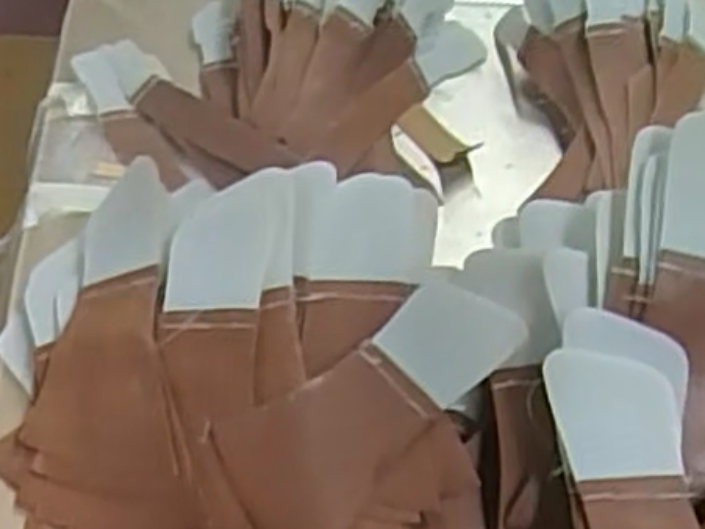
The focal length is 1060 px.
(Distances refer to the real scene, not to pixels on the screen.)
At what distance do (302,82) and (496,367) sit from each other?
24.0cm

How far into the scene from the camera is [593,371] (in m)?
0.44

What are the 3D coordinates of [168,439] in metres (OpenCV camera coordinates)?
(-0.078, 0.074, 0.444)

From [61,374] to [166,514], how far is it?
84mm

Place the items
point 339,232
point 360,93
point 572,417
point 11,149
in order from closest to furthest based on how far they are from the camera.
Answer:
point 572,417, point 339,232, point 360,93, point 11,149

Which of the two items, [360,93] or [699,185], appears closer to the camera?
[699,185]

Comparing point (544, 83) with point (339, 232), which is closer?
point (339, 232)

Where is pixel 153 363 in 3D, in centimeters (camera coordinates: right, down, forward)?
(-8.6, 4.3, 45.7)

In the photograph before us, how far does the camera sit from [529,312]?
1.538ft

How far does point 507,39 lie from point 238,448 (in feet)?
1.30

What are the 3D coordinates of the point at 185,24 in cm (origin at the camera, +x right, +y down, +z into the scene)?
(-11.1, -15.7, 71.3)

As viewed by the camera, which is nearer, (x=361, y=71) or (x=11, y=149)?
(x=361, y=71)

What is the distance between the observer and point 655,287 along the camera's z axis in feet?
1.45

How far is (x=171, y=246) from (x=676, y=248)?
0.22 metres

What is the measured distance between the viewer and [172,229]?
1.607 ft

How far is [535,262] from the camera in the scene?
1.552ft

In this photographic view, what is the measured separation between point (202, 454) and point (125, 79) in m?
0.29

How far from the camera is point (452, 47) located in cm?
70.8

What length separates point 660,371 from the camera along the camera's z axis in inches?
16.96

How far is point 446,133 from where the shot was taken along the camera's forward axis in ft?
2.10

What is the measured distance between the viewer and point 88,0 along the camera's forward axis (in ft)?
2.40

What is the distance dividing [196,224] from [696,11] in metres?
0.38

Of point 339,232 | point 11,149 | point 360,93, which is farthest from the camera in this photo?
point 11,149
